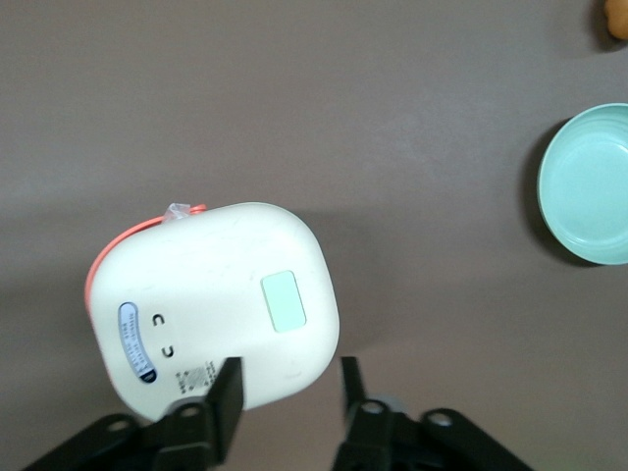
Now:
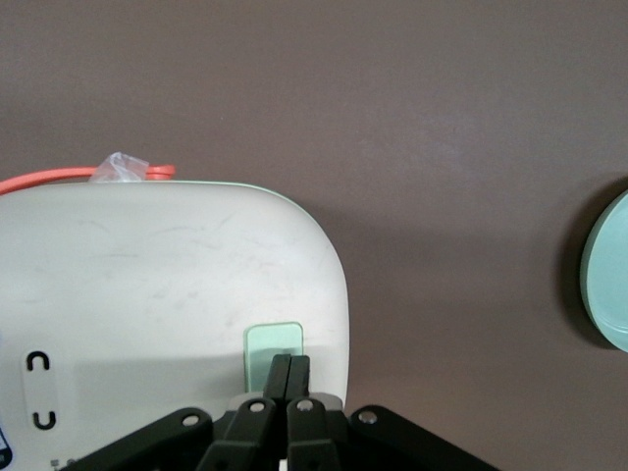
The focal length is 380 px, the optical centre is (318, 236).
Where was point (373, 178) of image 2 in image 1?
[349, 180]
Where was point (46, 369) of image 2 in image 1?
[163, 323]
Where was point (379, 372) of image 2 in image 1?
[397, 326]
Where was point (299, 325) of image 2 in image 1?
[291, 271]
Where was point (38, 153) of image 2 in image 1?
[123, 224]
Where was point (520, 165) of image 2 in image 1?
[463, 139]
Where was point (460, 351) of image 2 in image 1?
[459, 296]
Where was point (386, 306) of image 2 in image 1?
[387, 273]
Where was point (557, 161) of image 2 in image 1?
[493, 127]
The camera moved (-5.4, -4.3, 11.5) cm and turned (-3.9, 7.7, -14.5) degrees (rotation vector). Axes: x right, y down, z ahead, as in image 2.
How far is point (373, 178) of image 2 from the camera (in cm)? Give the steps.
Same point in image 1: (349, 180)
Lens distortion: small
Without the rotation = (349, 180) rotated by (3.9, -7.7, 14.5) degrees = (315, 157)
Disparity in x = 315 - 373 = -58 px
Pixels from centre = 315 - 318 = -3 px
Depth = (focal length * move right - pixels from centre * move ahead) / disparity = (380 * (-5.4) - (-3) * 11.5) / (-58) = (-2052 - (-34.5)) / (-58) = -2017.5 / (-58) = 34.8 cm
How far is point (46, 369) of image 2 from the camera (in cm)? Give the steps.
Same point in image 1: (163, 323)
Lens distortion: small
Without the rotation = (163, 323) rotated by (3.9, -7.7, 14.5) degrees = (87, 251)
Disparity in y = 251 - 369 = -118 px
Pixels from centre = 251 - 236 = 15 px
Depth = (focal length * move down - pixels from centre * move ahead) / disparity = (380 * (-4.3) - 15 * 11.5) / (-118) = (-1634 - 172.5) / (-118) = -1806.5 / (-118) = 15.3 cm
